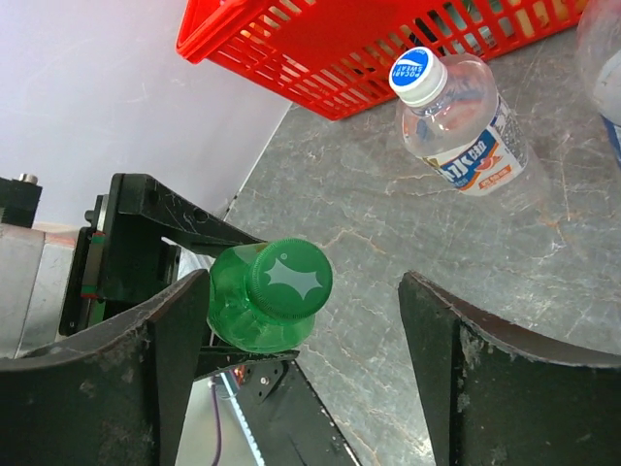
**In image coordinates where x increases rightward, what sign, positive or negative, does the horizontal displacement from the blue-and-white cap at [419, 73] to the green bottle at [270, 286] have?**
negative

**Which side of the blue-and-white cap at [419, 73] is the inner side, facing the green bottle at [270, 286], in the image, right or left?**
left

